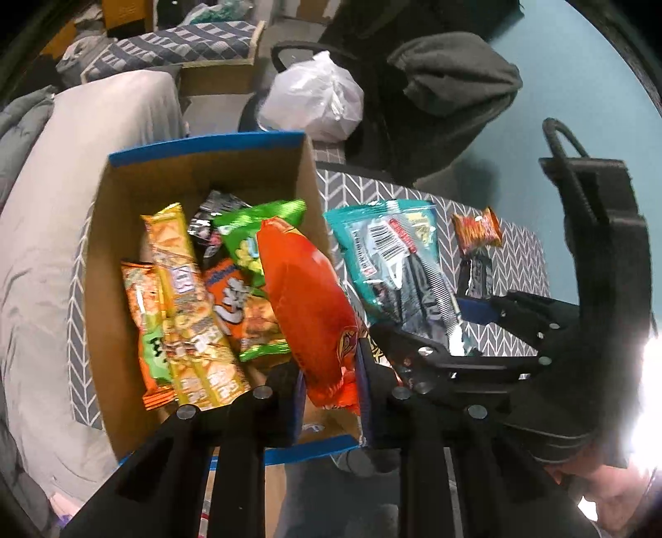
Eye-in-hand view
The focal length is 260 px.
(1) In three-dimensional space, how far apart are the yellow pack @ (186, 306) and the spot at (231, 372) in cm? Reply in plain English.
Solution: roughly 6.8 centimeters
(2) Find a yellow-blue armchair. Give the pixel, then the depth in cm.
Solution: I can't tell, because I don't see any yellow-blue armchair.
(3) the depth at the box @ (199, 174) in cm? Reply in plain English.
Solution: It's 25.0 centimeters away.
